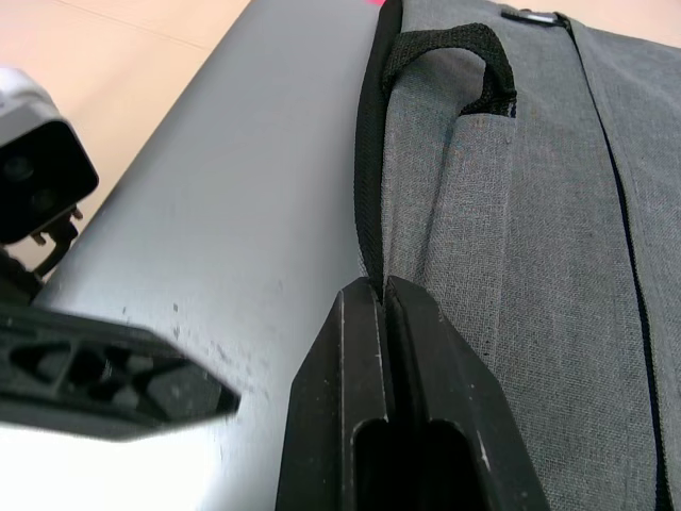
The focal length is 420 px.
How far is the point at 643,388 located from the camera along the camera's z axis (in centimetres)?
9.4

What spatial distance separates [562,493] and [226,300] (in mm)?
90

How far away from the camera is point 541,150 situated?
134 mm

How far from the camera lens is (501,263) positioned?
4.06 inches

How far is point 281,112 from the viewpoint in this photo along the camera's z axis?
150 millimetres

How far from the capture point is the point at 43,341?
9.0 centimetres

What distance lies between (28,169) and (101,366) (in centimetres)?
7.3

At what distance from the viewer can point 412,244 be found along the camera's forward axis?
10.2cm

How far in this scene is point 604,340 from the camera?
10.0 centimetres

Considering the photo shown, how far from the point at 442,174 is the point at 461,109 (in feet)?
0.101

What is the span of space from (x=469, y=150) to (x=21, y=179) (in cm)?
13.4

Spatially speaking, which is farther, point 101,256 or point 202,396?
point 101,256

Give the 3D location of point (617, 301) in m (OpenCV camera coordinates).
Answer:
(0.072, 0.013, 0.107)

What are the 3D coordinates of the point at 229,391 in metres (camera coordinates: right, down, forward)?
(-0.025, 0.032, 0.094)

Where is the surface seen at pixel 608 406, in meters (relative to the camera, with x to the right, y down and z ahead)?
(0.059, 0.034, 0.091)

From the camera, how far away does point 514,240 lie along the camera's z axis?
0.109m

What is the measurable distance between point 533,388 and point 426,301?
0.117 ft

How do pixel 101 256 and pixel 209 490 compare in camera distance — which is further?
pixel 101 256

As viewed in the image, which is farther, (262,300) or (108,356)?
(262,300)

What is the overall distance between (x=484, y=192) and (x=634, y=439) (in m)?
0.066

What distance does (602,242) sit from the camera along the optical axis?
11.8 centimetres
